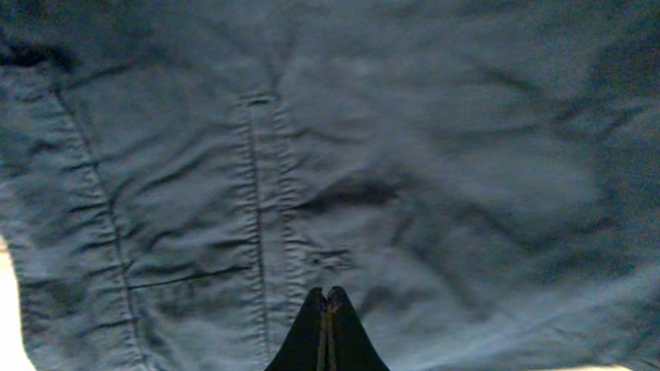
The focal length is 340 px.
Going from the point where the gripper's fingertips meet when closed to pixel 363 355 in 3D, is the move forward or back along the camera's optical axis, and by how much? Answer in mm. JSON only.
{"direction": "back", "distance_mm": 36}

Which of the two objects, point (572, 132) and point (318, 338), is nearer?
point (318, 338)

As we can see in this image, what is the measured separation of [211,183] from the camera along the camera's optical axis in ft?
0.515

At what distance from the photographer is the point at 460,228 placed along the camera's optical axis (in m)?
0.154

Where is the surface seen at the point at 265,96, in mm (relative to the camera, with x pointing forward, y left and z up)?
(142, 28, 38)

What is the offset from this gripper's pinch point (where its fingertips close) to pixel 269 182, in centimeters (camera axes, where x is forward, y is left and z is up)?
(5.1, 2.6, 3.5)

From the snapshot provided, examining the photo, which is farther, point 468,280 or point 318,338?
point 468,280

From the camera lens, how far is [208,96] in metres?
0.149

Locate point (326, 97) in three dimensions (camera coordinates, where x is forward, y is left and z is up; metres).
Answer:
(0.141, 0.002, 0.037)

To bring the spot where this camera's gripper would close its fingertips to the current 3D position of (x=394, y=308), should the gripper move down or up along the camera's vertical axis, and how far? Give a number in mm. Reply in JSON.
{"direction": "down", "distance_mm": 24}

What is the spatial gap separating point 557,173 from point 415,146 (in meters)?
0.066

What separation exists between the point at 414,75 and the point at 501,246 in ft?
0.292

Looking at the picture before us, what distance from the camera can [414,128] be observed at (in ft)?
0.480

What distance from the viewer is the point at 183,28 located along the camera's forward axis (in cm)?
14.0

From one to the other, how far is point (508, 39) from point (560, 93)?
32 millimetres

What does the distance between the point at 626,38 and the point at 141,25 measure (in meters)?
0.214

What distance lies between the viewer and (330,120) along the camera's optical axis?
143mm

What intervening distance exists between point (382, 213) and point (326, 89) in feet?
0.196

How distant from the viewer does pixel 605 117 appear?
5.80 inches

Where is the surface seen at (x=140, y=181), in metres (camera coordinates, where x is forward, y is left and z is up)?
(0.156, 0.090, 0.002)

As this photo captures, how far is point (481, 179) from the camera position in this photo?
152 millimetres

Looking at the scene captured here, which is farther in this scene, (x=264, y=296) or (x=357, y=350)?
(x=264, y=296)

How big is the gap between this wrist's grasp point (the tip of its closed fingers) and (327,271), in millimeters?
59

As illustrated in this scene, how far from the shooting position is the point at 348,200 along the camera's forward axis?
0.150 metres
